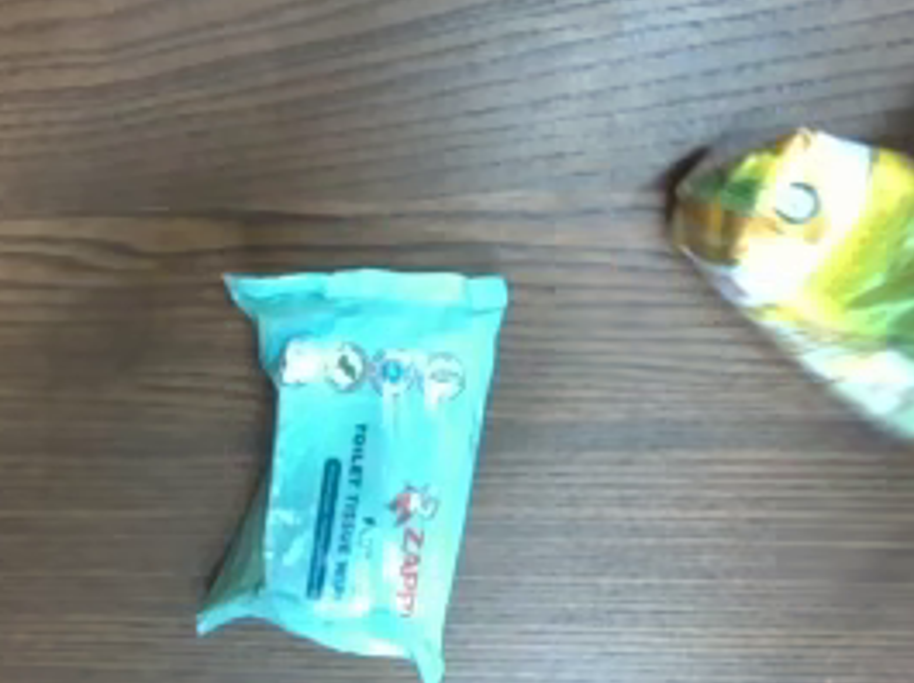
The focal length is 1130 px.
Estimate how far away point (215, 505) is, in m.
0.375
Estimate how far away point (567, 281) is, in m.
0.352
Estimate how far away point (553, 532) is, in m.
0.367
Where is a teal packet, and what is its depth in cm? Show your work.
Pixel: (377, 339)
Edges: (335, 648), (369, 270)
Span in pixels = √((369 - 335)² + (648 - 270)²) = 380 px
Actual span ≈ 12.4 cm
Distance from the camera = focal length · actual span / span in pixels = 1130 · 12.4 / 380 = 36.9 cm
